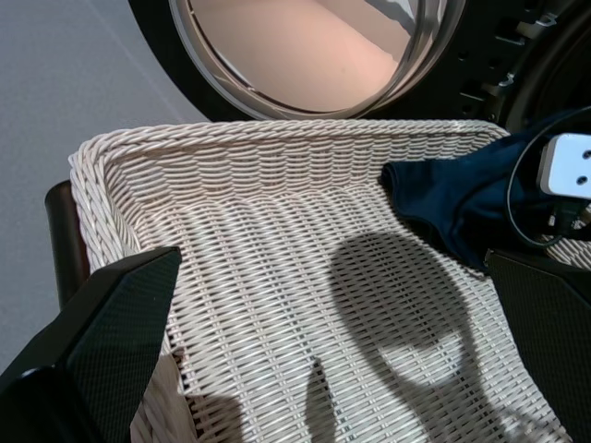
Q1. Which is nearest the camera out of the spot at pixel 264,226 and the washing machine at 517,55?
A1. The spot at pixel 264,226.

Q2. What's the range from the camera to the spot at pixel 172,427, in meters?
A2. 0.147 m.

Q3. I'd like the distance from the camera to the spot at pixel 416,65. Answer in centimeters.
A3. 37.5 cm.

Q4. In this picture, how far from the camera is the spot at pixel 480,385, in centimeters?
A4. 27.7 cm.

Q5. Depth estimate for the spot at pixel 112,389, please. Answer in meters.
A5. 0.071 m.

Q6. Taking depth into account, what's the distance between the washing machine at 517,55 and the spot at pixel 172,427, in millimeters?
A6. 434 mm.

